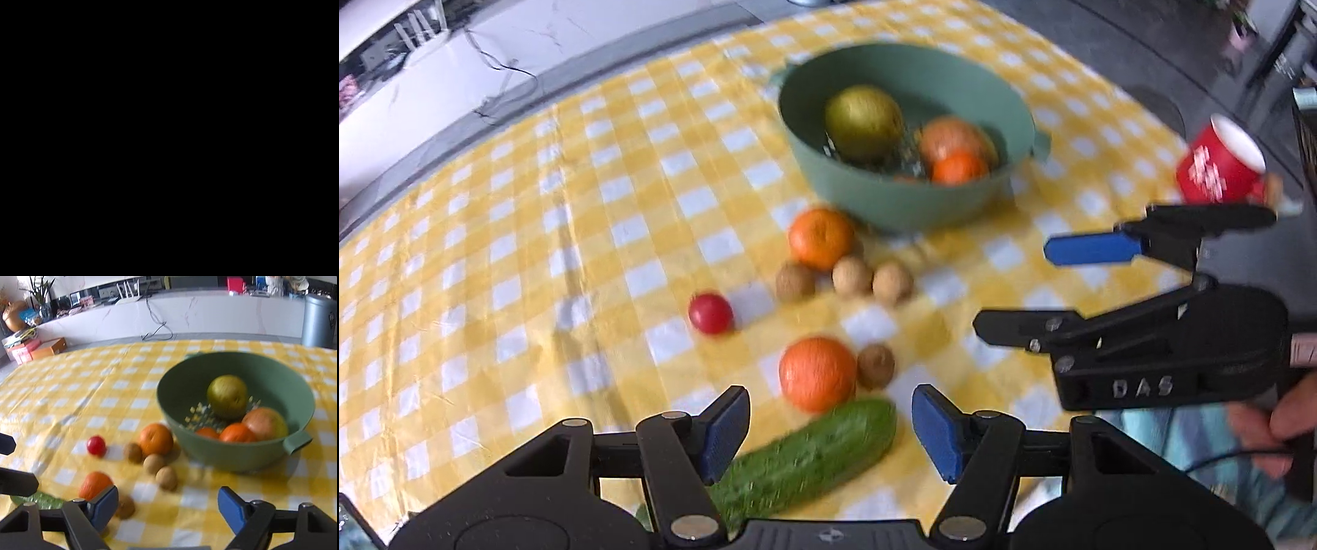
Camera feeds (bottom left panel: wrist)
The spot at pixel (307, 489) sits 8.9 inches from the camera.
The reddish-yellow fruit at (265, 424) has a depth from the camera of 9.5 inches.
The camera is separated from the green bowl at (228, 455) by 8.4 inches.
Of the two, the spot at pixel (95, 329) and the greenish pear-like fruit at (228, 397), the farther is the spot at pixel (95, 329).
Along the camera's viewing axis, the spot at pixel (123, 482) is 10.9 inches out.
